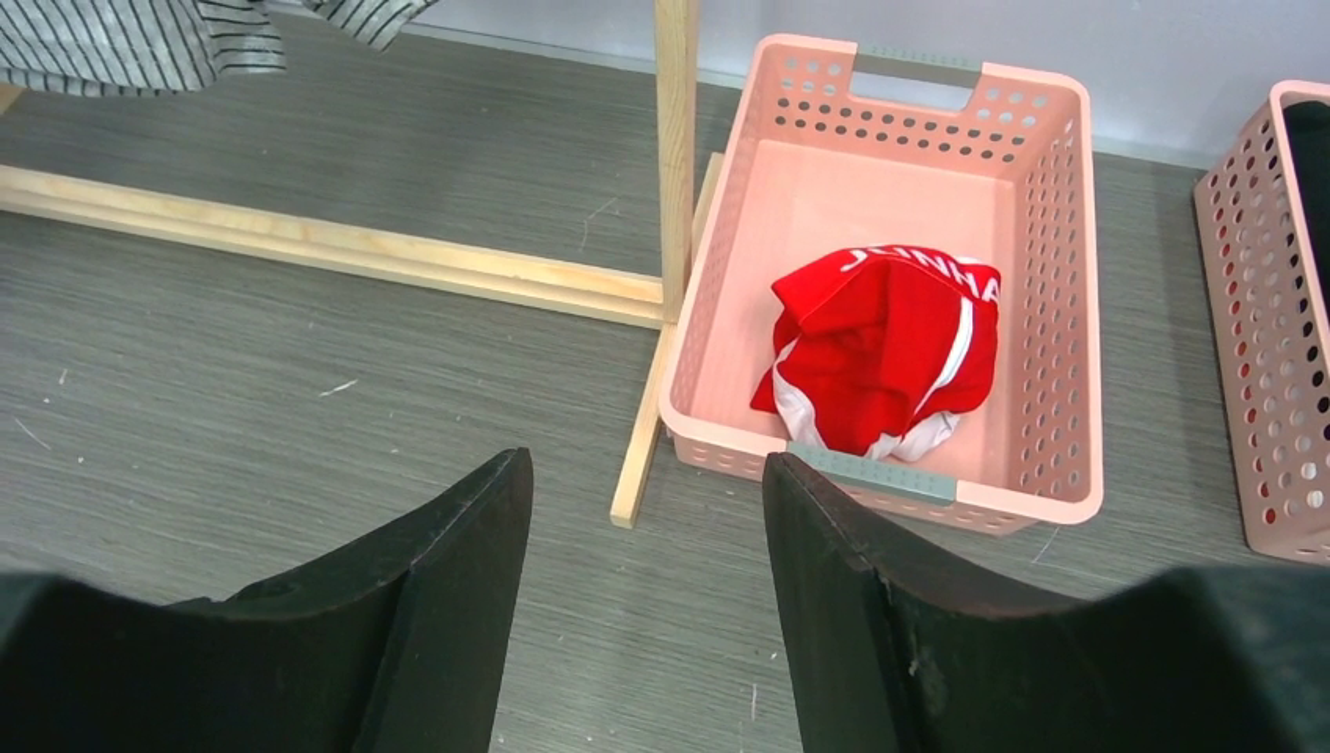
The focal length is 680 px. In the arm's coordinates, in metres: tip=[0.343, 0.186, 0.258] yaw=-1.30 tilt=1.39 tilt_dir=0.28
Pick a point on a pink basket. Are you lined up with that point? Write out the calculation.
Pink basket: at (1268, 306)
Going straight down, the gripper lands at: (665, 642)
Error right in the picture ~ 0.348 m
Error up in the picture ~ 0.169 m
Picture right, in the arm's axes = (cos(yaw), sin(yaw)) = (cos(-1.30), sin(-1.30)) = (0.267, -0.964)
Picture up, in the arm's axes = (-sin(yaw), cos(yaw)) = (0.964, 0.267)
Move = error right * picture right + error up * picture up = 0.348 * (0.267, -0.964) + 0.169 * (0.964, 0.267) = (0.256, -0.290) m
Goal = tip + move = (0.343, 0.186) + (0.256, -0.290) = (0.599, -0.104) m
Distance to move = sqrt(0.256**2 + (-0.290)**2) = 0.387 m
Lined up (within 0.02 m)? 0.387 >= 0.02, so no
